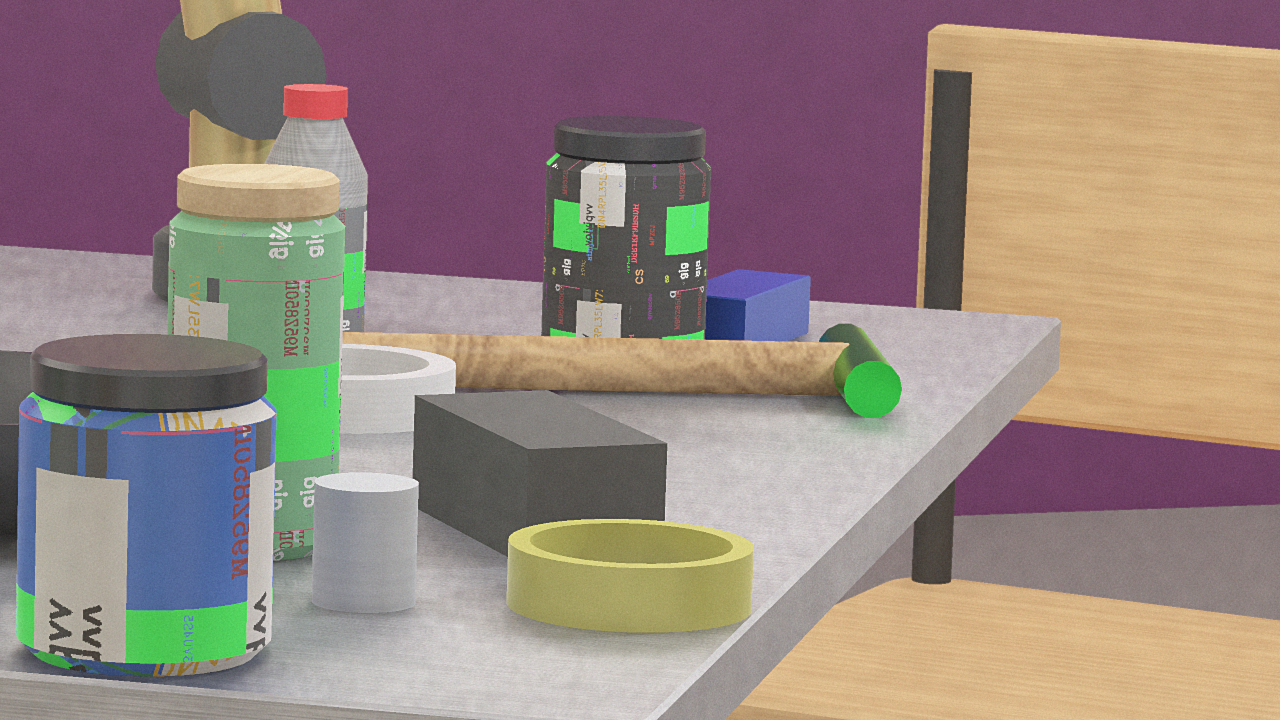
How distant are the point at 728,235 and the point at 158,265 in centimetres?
346.7

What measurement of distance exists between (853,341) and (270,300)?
50.1 cm

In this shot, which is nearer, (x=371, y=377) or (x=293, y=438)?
(x=293, y=438)

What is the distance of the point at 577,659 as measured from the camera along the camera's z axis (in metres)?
1.769

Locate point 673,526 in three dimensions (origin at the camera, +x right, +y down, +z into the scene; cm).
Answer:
(1.3, 6.3, 189.1)

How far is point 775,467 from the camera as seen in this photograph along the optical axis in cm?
215.3

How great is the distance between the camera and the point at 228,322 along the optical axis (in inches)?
74.73

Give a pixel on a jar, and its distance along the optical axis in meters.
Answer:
(146, 505), 1.703 meters

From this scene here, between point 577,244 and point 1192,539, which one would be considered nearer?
point 577,244

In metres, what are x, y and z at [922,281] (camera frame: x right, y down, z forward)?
(0.197, -0.055, 3.473)

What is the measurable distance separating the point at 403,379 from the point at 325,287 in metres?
0.295

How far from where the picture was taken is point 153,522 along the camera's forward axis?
1.704 metres

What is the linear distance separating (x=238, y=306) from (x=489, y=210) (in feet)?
13.125

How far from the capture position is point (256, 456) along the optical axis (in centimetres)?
172.5

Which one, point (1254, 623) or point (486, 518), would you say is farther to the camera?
point (1254, 623)

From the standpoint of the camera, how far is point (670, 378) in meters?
2.318

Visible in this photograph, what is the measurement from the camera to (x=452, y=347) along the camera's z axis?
2310 mm

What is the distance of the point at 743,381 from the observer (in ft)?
7.616

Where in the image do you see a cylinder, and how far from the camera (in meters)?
[365,542], 1.828 meters
